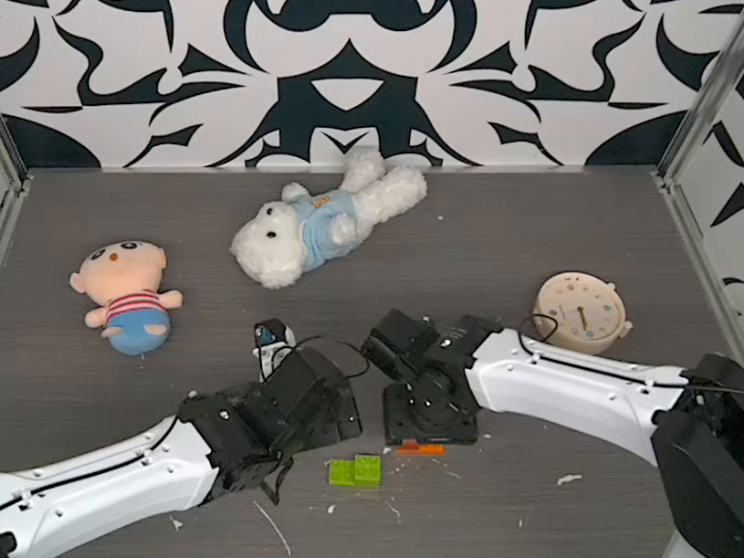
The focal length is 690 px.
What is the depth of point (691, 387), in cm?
50.7
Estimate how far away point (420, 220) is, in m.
1.078
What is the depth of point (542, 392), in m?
0.568
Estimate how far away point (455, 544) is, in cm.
84.2
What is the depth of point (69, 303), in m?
1.001
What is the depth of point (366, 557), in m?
0.825
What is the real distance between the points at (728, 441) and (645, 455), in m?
0.069
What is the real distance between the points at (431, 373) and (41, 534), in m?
0.359
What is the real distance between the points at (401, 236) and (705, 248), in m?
0.542
